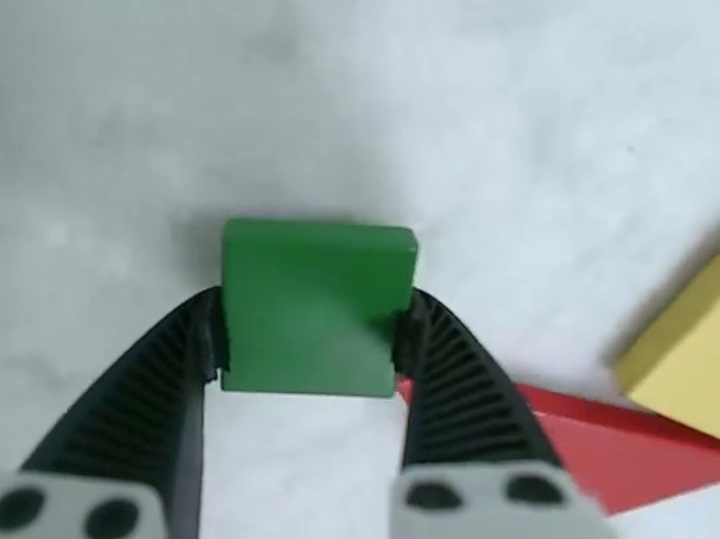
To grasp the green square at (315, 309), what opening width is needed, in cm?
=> 3.6 cm
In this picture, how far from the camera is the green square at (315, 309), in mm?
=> 118 mm
